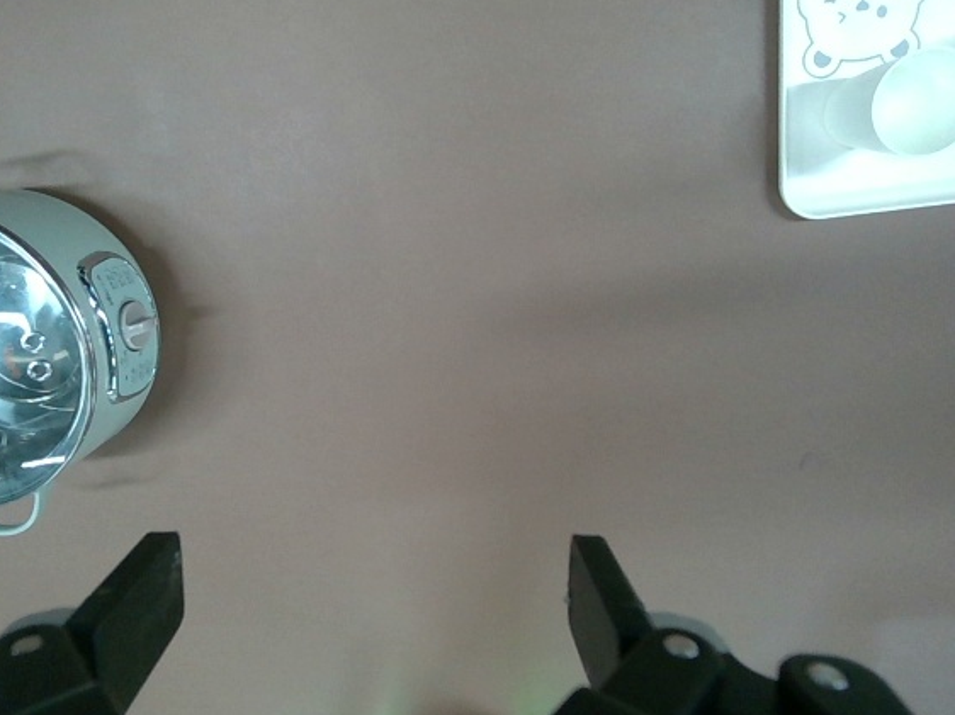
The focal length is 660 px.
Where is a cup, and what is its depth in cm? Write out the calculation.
Position in the image: (896, 109)
Endpoints: (889, 63), (889, 152)
Size in pixels = 152 - 63 = 89 px
Actual size ≈ 6.7 cm
Distance from the camera = focal length · actual size / size in pixels = 660 · 6.7 / 89 = 49.7 cm
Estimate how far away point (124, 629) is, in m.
0.12
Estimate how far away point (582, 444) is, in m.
0.63
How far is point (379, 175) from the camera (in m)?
0.58
